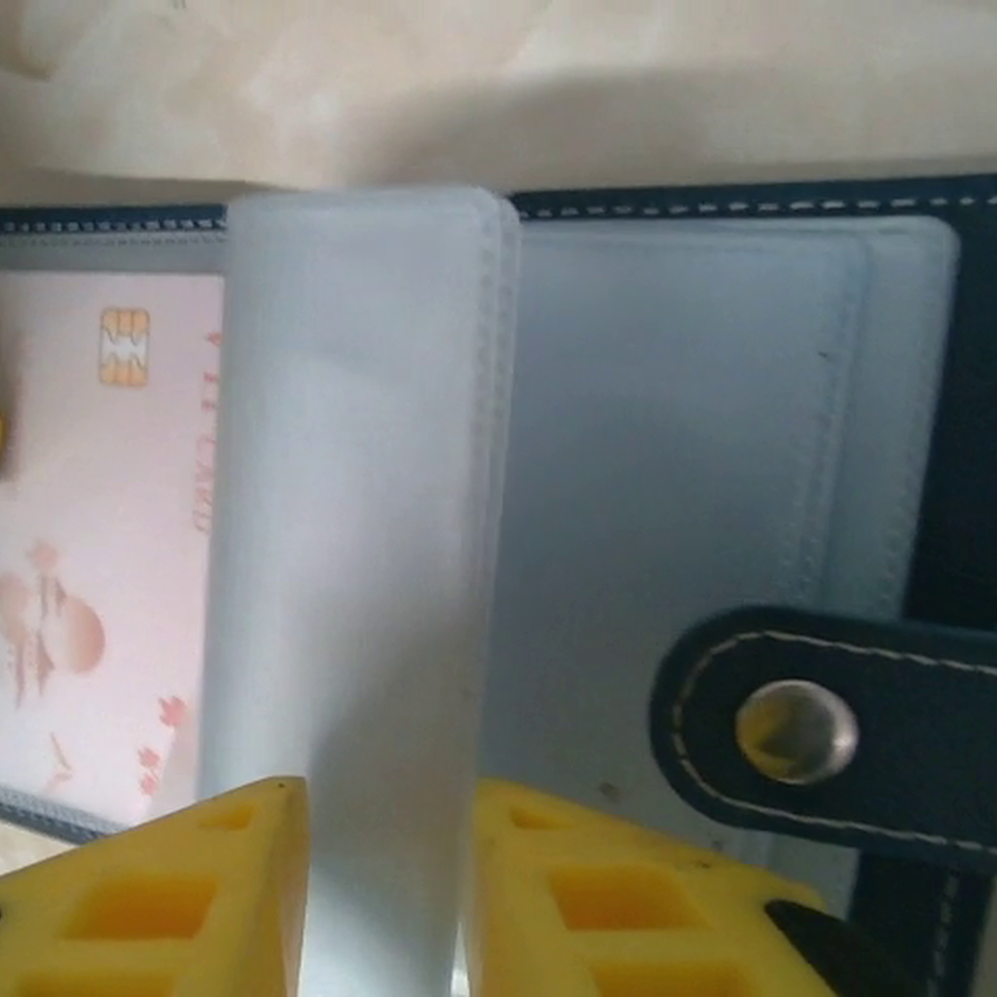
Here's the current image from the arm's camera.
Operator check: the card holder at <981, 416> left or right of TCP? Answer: Right
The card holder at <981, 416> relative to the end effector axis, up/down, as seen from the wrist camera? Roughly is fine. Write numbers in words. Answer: Up five centimetres
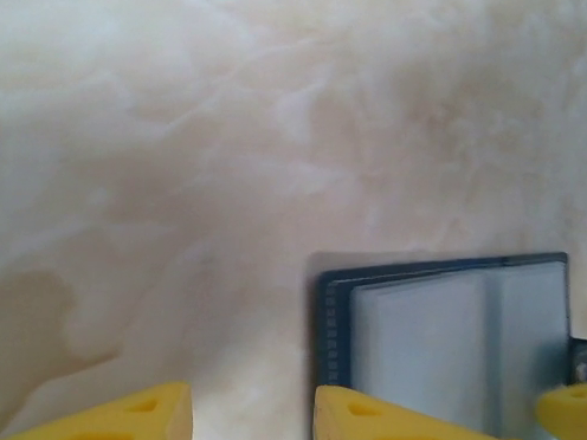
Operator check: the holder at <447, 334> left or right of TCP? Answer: Right
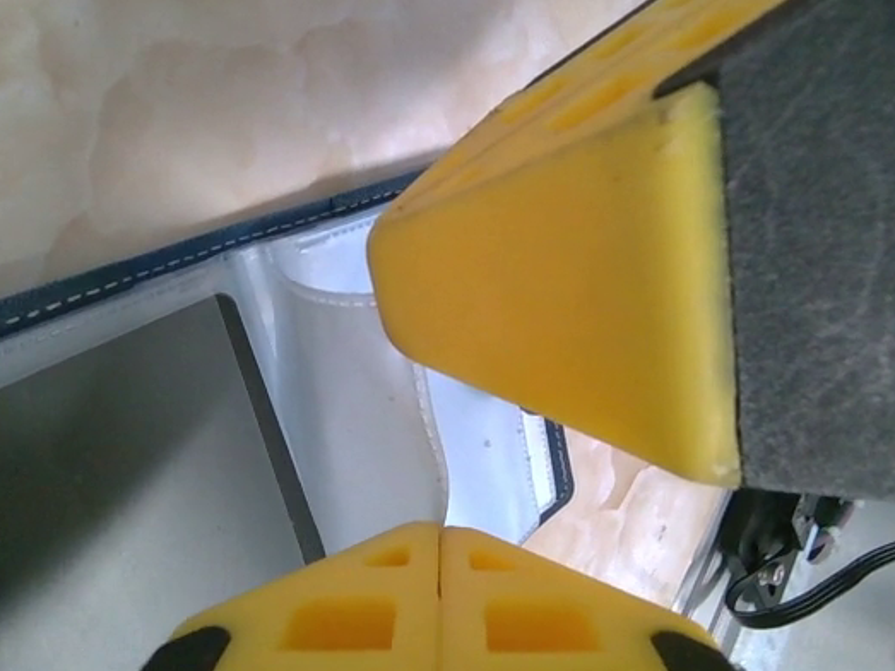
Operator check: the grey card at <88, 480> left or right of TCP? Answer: Left
